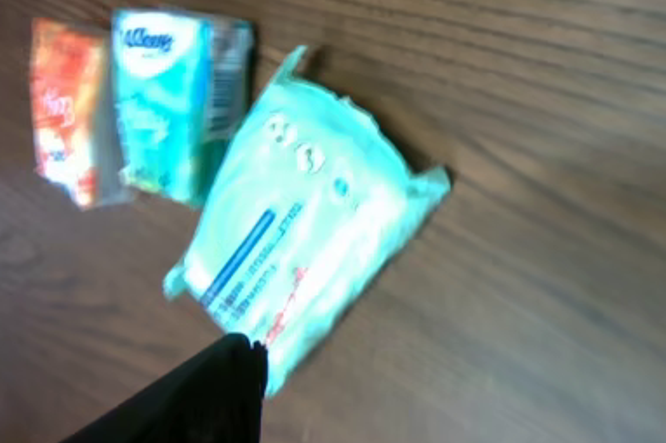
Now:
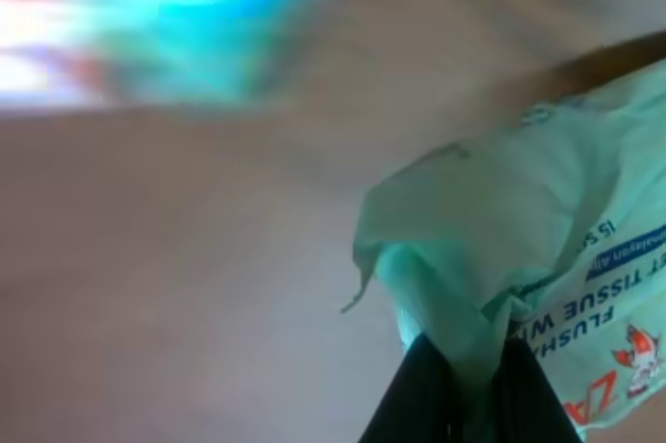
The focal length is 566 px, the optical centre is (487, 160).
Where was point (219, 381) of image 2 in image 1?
hidden
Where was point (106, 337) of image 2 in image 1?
[159, 340]
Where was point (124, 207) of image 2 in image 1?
[163, 248]
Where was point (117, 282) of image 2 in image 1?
[162, 300]
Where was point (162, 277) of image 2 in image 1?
[184, 296]
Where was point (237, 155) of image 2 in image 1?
hidden
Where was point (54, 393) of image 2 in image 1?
[135, 380]
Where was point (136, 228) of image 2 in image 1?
[170, 262]
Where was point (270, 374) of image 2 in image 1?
hidden
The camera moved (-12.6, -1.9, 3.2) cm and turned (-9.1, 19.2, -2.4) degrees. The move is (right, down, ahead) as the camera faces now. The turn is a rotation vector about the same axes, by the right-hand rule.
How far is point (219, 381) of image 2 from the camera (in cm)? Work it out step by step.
In image 1: hidden, so can't triangulate
Depth by eye ≈ 19.4 cm
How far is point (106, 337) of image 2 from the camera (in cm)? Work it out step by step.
In image 1: (159, 340)
Lens distortion: small
With the camera's turn undone = (159, 340) rotated by (9.1, -19.2, 2.4) degrees = (-154, 263)
Shift in x = -154 − 106 = -260 px
Pixels from centre = -154 − 487 = -641 px
Depth = (focal length × move right − pixels from centre × move ahead) / shift = (566 × (-12.6) − (-641) × 3.2) / (-260) = (-7131.6 − (-2051.2)) / (-260) = -5080.4 / (-260) = 19.5 cm
